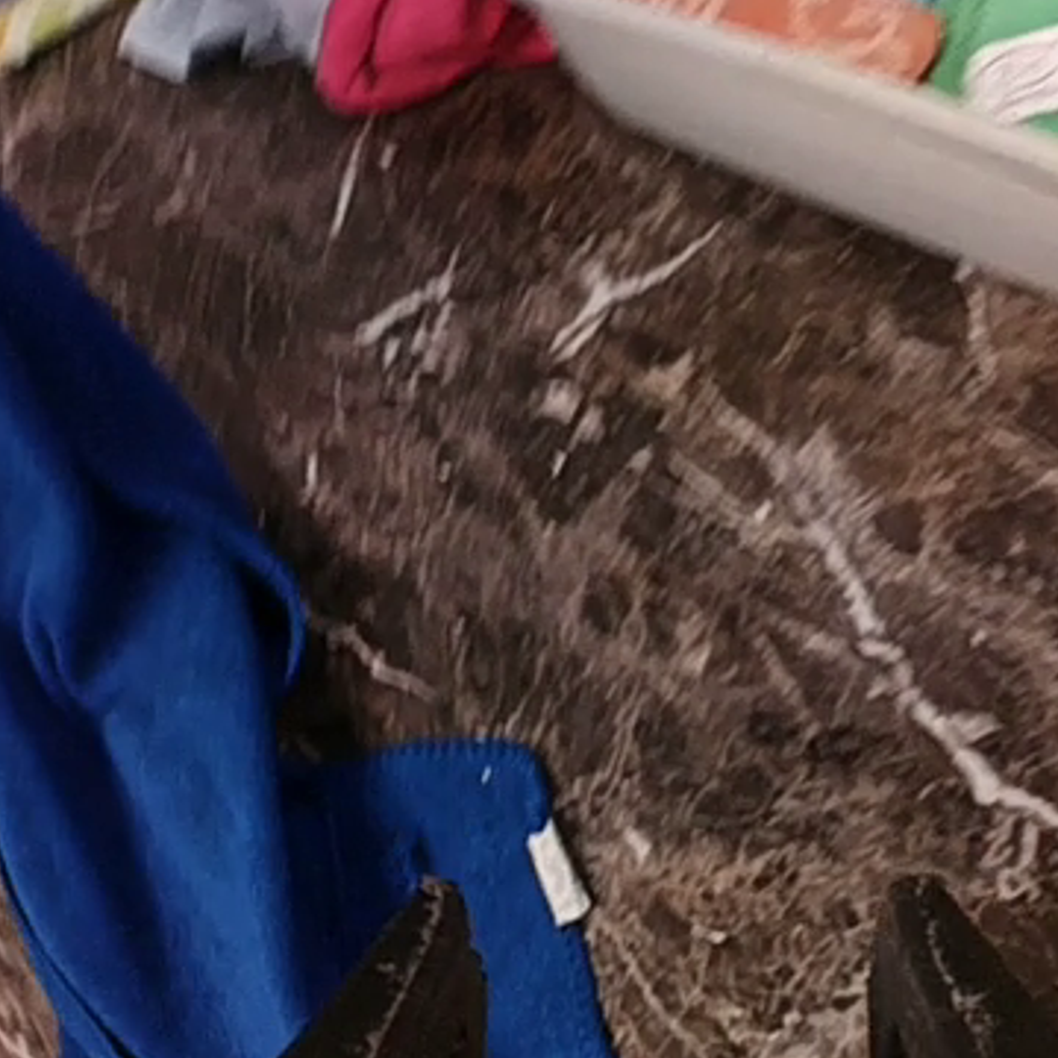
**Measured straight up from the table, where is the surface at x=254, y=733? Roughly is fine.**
1 in

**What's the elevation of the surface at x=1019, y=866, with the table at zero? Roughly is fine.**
0 in

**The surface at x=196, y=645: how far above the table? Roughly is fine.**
1 in

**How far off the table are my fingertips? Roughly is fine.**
6 in

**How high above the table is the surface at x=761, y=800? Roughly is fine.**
0 in

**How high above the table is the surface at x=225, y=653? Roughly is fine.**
1 in

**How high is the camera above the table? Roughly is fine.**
10 in

